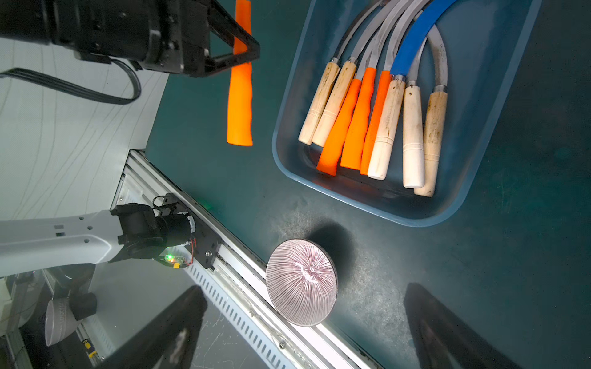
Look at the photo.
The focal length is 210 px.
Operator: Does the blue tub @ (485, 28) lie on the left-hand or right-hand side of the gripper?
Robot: Right.
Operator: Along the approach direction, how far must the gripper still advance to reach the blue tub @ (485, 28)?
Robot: 10.3 inches.
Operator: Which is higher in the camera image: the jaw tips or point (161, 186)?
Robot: Point (161, 186).
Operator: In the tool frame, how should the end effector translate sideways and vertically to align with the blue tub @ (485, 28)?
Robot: 9.4 inches right / 5.3 inches up.
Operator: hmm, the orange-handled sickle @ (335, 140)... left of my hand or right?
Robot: Right.
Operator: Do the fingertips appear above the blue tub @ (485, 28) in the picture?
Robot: No.
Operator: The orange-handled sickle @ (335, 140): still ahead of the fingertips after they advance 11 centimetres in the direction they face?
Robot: Yes.
